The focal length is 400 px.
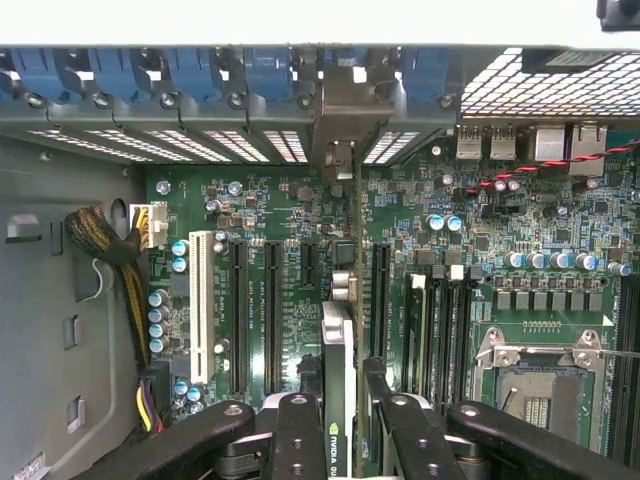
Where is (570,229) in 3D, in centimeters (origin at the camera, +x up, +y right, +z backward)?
(0.9, 14.5, -22.5)

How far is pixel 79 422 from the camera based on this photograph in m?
0.180

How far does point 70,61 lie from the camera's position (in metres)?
0.108

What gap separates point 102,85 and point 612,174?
0.254m

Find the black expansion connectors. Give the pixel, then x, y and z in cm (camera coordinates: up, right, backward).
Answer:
(272, 310), at (-3.8, -2.7, -23.1)

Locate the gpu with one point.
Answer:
(338, 340)

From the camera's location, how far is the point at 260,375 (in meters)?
0.234

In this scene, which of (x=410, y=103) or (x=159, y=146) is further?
(x=159, y=146)

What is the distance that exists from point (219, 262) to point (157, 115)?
0.403 feet

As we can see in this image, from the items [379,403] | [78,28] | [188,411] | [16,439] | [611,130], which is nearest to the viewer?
[78,28]

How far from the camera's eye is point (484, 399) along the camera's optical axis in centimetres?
23.2

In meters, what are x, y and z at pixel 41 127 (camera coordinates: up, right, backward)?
(0.038, -0.089, -0.124)

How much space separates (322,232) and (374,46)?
0.508 feet

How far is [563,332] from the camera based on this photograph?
229 millimetres

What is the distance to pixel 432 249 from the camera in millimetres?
227

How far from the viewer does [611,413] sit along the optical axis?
0.232m

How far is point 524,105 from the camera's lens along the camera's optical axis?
0.555 ft

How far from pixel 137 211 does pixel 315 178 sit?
3.82 inches

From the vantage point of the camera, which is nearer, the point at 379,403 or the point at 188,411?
the point at 379,403

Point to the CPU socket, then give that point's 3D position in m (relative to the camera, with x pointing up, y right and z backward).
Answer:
(540, 390), at (-0.086, 0.131, -0.230)
